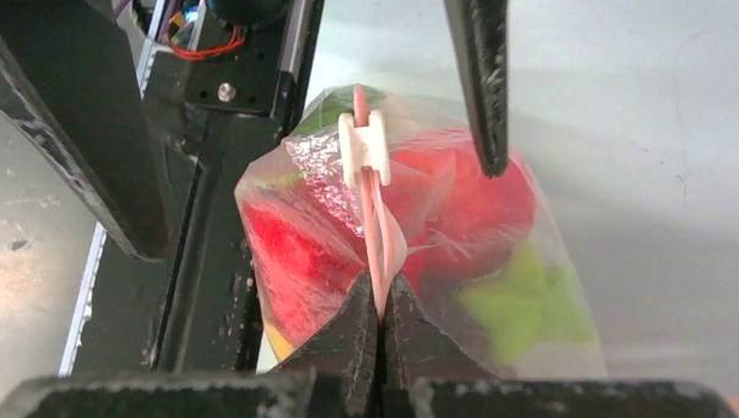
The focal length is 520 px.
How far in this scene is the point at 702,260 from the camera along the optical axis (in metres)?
0.384

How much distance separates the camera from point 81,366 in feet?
1.243

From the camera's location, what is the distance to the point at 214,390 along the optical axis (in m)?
0.034

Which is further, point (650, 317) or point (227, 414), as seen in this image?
point (650, 317)

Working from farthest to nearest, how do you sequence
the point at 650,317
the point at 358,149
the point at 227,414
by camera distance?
1. the point at 650,317
2. the point at 358,149
3. the point at 227,414

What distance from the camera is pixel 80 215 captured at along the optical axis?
40.8 cm

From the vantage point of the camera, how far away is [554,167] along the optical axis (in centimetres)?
40.7

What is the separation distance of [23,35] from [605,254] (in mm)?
382

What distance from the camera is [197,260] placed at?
39.7 centimetres

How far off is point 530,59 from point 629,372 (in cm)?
25.7

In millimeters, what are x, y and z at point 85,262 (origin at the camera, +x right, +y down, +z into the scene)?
(-217, 41, 399)

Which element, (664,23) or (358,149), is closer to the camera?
(358,149)

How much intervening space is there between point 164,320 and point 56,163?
0.296m

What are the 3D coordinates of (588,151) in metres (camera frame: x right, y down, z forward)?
(0.175, -0.046, 0.409)

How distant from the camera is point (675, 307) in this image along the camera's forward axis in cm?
37.6

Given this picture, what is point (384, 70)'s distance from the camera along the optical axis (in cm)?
43.4

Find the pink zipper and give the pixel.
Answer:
(377, 226)

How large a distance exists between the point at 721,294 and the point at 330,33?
372 millimetres
